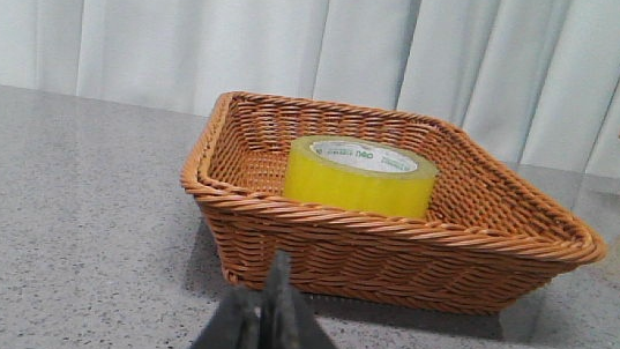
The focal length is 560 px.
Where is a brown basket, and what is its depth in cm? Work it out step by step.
Pixel: (493, 237)
Opposite edges: (181, 182), (592, 230)
Span in pixels = √((592 − 181)² + (230 − 182)²) = 414 px
True span ≈ 23.9 cm
Distance from the camera = focal length × true span ÷ span in pixels = 560 × 23.9 ÷ 414 = 32.3 cm
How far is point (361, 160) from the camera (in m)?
0.470
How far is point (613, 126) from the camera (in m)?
0.784
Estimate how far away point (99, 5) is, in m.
0.729
